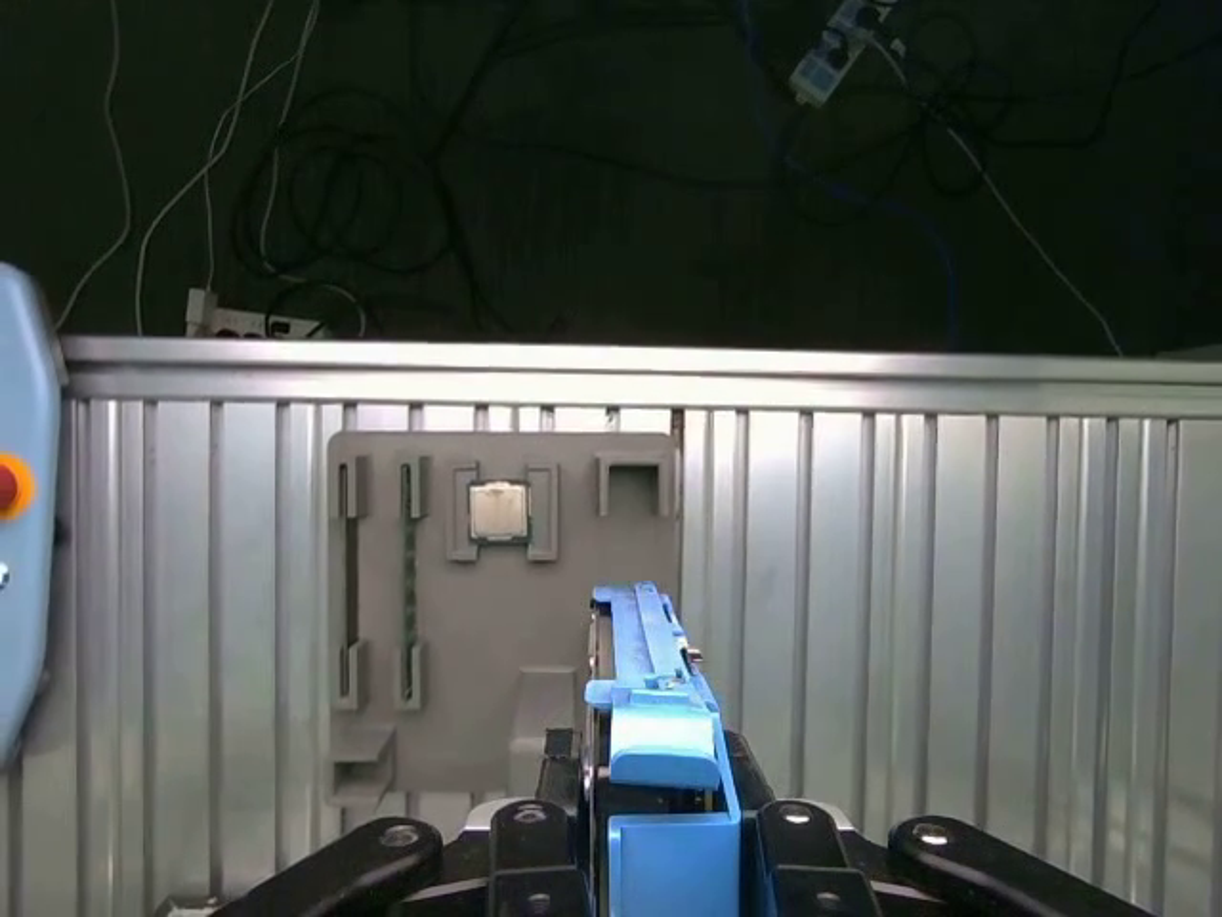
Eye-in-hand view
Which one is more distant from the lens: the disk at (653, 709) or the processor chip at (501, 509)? the processor chip
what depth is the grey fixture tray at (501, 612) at around 45.2 centimeters
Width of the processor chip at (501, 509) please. around 3.4 centimeters
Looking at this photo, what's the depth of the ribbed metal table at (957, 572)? around 47.5 centimeters
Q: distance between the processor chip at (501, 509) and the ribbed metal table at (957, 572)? around 28.8 centimeters
